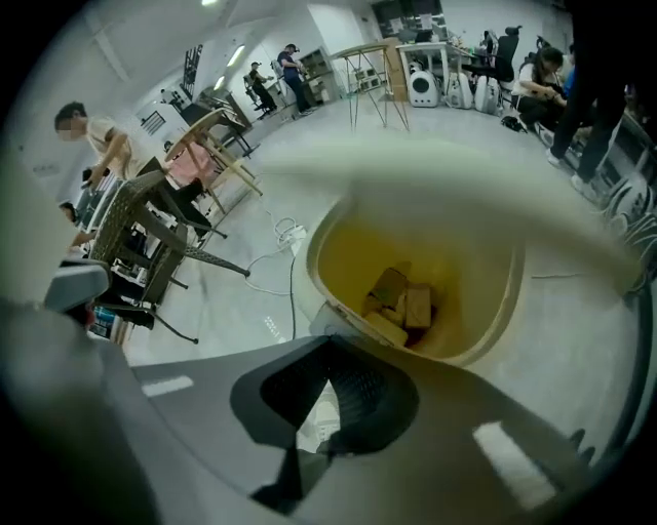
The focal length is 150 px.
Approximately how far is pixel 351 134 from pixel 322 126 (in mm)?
770

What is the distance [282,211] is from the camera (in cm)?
91.2

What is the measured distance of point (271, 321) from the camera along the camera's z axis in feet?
1.888

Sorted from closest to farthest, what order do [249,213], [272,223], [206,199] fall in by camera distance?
[272,223], [249,213], [206,199]

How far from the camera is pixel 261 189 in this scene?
4.035 ft

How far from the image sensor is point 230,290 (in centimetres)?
74.7

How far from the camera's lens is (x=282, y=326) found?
547 mm

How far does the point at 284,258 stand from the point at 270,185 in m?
0.858

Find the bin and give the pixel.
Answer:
(482, 307)

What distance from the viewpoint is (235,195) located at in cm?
141.3

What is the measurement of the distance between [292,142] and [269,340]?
221.0 cm

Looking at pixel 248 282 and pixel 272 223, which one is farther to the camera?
pixel 272 223

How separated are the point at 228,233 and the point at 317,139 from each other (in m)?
1.302

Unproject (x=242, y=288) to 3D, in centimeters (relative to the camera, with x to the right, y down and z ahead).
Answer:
(-44.7, 15.0, 71.9)

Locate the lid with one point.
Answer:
(463, 189)

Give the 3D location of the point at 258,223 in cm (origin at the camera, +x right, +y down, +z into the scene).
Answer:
(-48.0, -24.1, 95.8)

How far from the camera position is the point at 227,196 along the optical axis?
4.943 ft

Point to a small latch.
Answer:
(326,318)

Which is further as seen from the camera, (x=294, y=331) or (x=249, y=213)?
(x=249, y=213)

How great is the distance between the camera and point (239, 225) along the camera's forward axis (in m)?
1.047
